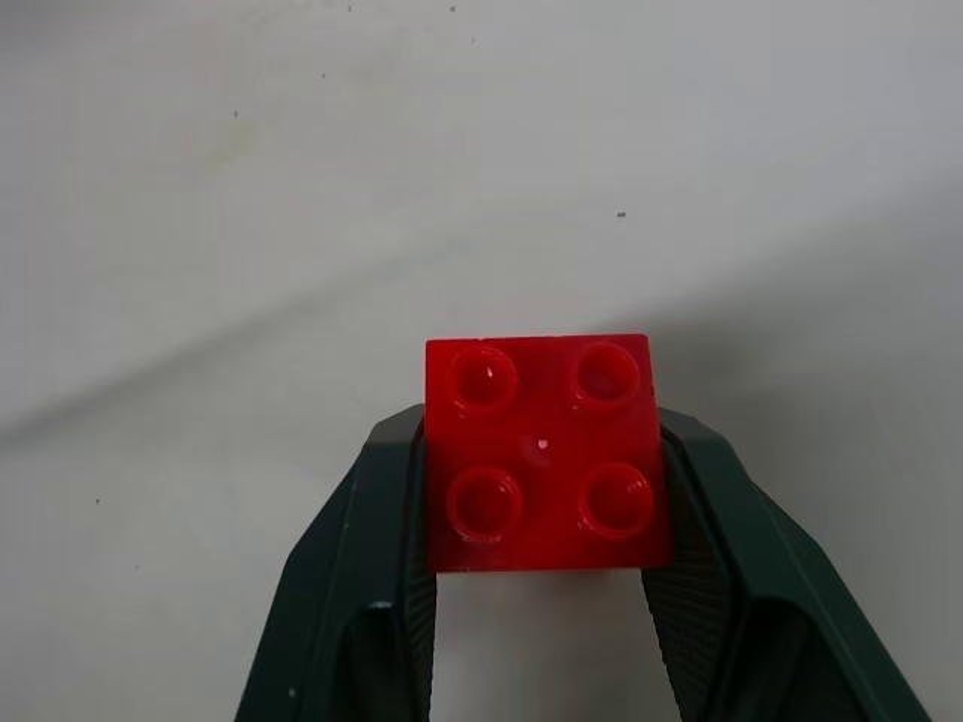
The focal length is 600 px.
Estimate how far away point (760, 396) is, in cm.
10.2
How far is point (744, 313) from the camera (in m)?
0.112
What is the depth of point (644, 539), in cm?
7.2
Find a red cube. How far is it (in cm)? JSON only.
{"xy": [546, 477], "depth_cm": 7.5}
